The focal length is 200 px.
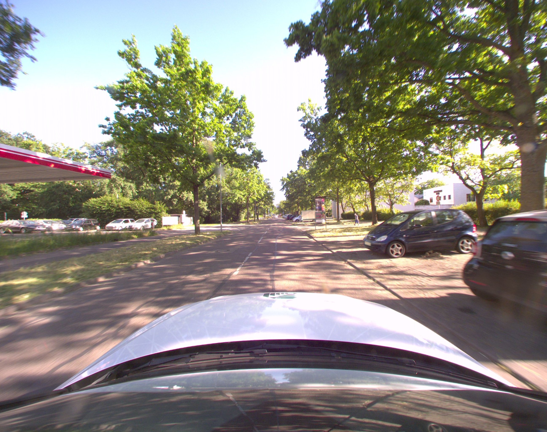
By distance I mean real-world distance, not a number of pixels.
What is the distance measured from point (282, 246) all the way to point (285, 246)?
14 centimetres

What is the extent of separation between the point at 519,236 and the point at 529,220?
0.24m

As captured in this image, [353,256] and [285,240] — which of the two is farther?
[285,240]

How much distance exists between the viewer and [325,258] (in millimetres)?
7420

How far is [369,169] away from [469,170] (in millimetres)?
7453

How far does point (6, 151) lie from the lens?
1080 cm

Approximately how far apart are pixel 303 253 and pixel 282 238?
5.33m

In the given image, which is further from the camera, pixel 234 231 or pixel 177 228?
pixel 177 228

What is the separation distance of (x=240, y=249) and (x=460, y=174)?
19.6 m

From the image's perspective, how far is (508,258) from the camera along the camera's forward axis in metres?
2.86

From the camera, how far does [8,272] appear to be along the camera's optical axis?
6.54m

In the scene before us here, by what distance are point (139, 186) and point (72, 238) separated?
35117mm

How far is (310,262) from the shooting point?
22.5 feet

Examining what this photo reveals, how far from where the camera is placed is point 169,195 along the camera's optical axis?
37.6 metres

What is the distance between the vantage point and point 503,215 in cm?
320

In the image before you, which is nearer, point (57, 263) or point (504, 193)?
point (57, 263)

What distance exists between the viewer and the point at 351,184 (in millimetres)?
26326

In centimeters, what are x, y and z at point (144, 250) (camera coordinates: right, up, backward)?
(-657, -174, -1013)

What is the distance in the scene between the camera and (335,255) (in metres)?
7.90

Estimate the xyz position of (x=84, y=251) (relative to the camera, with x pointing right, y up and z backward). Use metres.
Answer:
(-9.62, -1.83, -10.23)

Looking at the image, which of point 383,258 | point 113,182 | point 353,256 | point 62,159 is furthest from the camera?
point 113,182

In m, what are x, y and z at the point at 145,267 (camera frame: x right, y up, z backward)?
(-4.70, -1.86, -7.28)

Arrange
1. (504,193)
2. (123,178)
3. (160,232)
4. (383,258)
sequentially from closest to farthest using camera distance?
(383,258), (160,232), (123,178), (504,193)
